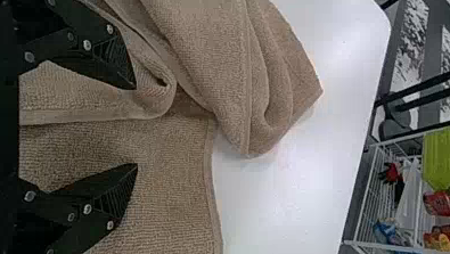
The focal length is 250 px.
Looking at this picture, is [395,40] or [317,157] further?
[395,40]

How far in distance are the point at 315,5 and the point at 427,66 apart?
304.4 cm

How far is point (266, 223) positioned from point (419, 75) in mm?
3008

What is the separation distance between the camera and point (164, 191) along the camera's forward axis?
0.689 feet

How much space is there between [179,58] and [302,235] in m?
0.22

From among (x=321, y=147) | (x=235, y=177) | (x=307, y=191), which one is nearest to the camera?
(x=235, y=177)

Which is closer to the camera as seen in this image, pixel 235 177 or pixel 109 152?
pixel 109 152

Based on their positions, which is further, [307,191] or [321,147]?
[321,147]

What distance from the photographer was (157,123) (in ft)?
0.74

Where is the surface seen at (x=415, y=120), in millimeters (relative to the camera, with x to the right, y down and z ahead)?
(1673, -60, 2148)

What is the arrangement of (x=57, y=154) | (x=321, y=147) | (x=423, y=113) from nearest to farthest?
(x=57, y=154) < (x=321, y=147) < (x=423, y=113)

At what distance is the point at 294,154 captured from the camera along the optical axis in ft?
0.95

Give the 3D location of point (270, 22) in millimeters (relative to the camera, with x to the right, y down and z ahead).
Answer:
(55, -127, 298)

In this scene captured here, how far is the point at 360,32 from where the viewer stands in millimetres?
452

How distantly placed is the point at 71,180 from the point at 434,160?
154.0 centimetres

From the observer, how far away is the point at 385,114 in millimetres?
1935

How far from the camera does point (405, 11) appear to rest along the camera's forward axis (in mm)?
2792

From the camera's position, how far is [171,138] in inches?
8.91

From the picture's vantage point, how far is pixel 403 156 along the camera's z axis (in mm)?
1742

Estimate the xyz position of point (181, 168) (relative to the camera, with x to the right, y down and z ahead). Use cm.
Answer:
(-3.9, 3.7, 22.3)

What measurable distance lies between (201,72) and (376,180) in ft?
5.47

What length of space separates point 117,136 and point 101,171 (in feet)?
0.10

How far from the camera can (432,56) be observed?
9.140 ft
